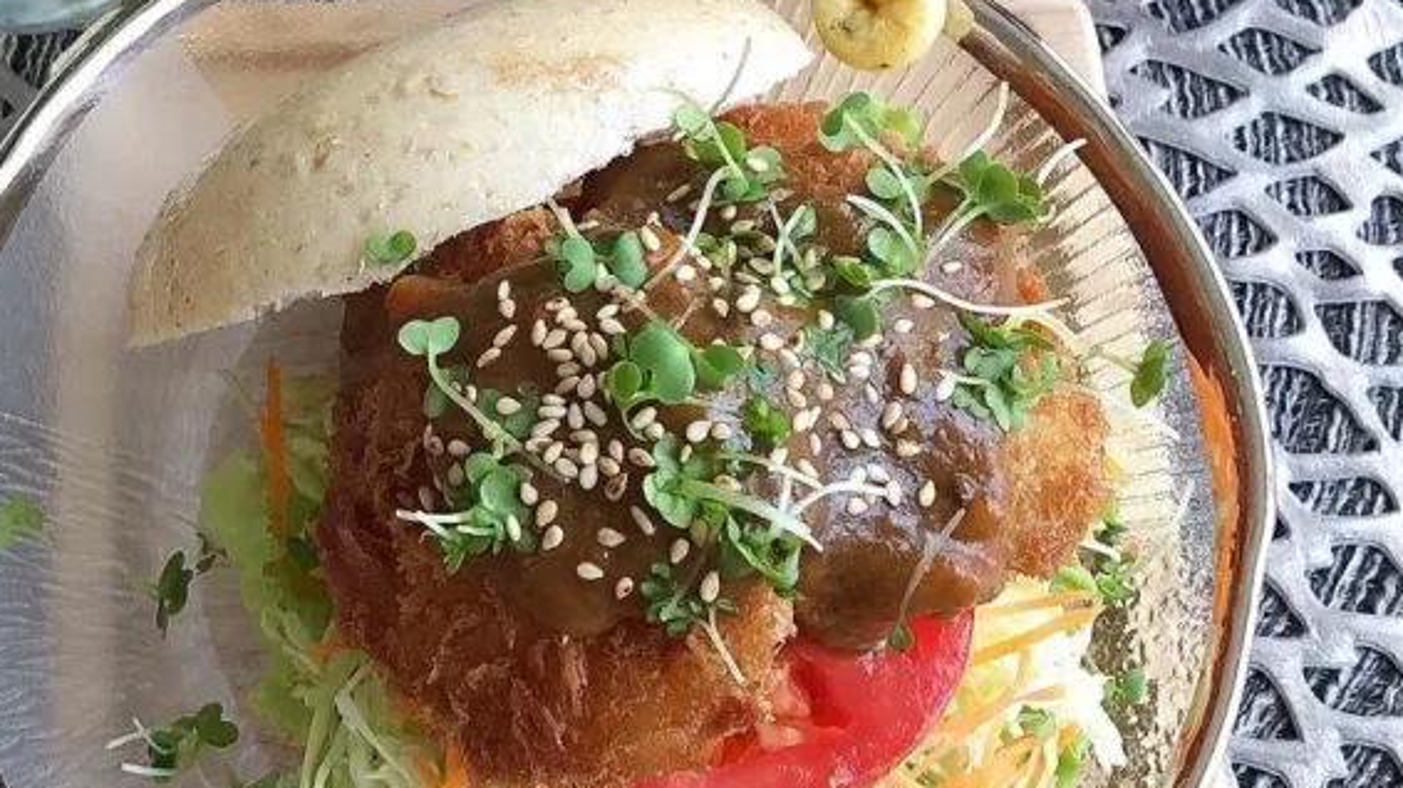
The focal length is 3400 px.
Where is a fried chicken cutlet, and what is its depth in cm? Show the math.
Location: (598, 491)
Endpoints: (330, 581), (1037, 350)
Span in pixels = √((1037 - 330)² + (581 - 350)²) = 744 px
True span ≈ 10.9 cm
Depth = focal length × true span / span in pixels = 3400 × 10.9 / 744 = 49.8 cm
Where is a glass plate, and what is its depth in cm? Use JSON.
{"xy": [187, 407], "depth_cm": 54.6}
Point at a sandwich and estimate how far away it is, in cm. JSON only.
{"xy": [648, 526], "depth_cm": 48.7}
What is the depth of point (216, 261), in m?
0.499
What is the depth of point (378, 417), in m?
0.510
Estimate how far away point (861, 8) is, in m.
0.492
